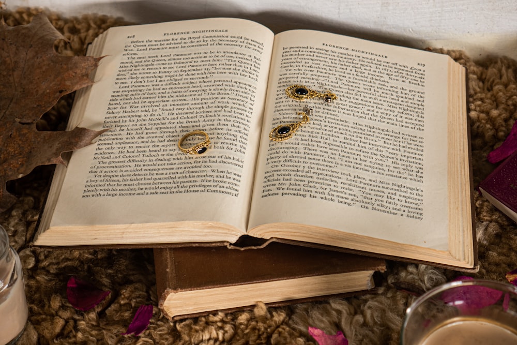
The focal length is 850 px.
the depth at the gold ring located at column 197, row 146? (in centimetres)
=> It's roughly 52.5 centimetres from the lens.
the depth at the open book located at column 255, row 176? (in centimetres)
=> It's roughly 52.9 centimetres from the lens.
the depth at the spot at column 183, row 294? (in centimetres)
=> It's roughly 50.9 centimetres from the lens.
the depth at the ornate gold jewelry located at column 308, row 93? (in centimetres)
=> It's roughly 55.5 centimetres from the lens.
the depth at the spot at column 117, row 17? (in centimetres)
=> It's roughly 65.6 centimetres from the lens.
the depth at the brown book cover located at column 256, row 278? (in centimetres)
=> It's roughly 51.0 centimetres from the lens.
